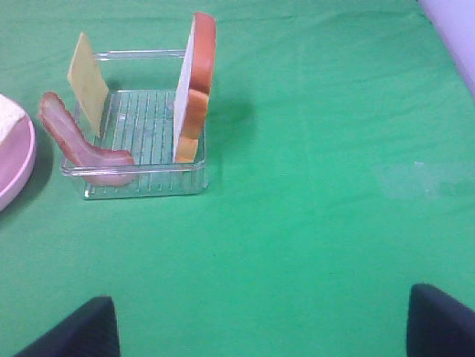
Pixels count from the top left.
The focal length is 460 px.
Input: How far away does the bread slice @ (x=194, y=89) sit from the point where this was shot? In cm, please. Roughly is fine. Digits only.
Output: 40
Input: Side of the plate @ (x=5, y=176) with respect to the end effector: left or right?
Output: left
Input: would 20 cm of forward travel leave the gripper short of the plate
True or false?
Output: True.
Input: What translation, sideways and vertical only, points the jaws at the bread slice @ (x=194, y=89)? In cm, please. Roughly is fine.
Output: left 5, up 2
